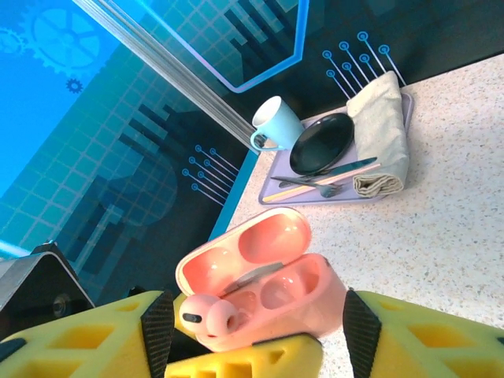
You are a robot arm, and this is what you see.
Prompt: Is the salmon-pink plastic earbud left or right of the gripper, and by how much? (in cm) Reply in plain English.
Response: Taken left-right from the claw, the salmon-pink plastic earbud is located 1.7 cm to the left.

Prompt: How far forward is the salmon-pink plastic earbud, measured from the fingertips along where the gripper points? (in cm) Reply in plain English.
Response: Ignoring sideways offset, the salmon-pink plastic earbud is ahead of the fingertips along the approach axis by 1.1 cm.

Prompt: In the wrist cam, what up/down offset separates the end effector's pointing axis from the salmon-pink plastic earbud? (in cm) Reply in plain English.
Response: The gripper's vertical error to the salmon-pink plastic earbud, expressed in its own frame, is 1.6 cm down.

